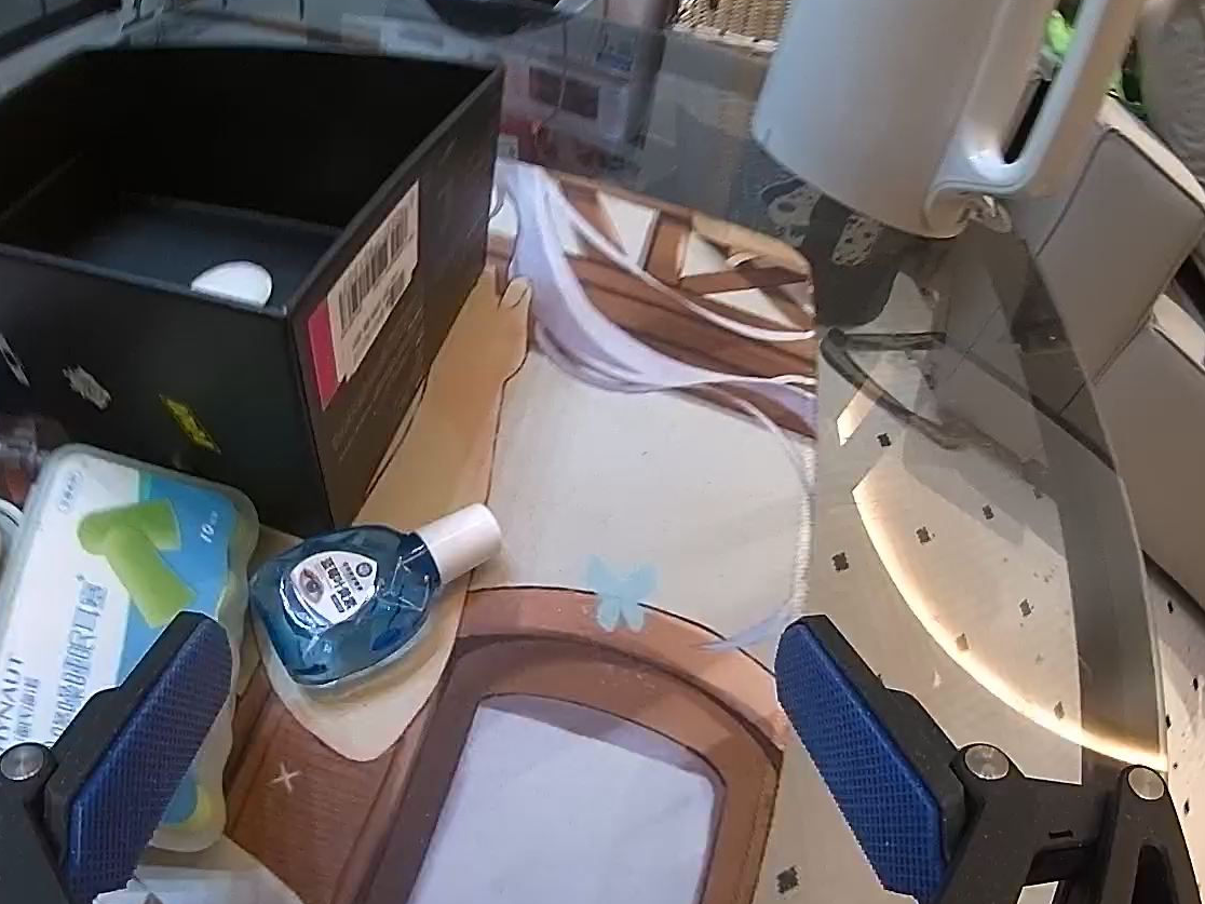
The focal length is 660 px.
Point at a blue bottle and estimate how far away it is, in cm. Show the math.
Location: (343, 598)
Endpoints: (356, 527), (413, 642)
Apparent size = sqrt((413 - 356)^2 + (642 - 527)^2) = 128 px
Physical size: about 2.7 cm
Depth = focal length * physical size / apparent size = 660 * 2.7 / 128 = 13.9 cm
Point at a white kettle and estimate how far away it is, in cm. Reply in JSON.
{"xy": [902, 96], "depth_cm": 24.9}
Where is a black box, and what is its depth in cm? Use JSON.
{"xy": [301, 389], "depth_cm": 11.2}
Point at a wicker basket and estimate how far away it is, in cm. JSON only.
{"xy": [740, 14], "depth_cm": 77.7}
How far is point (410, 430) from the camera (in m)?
0.179
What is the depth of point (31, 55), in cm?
143.1
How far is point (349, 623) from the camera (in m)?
0.127
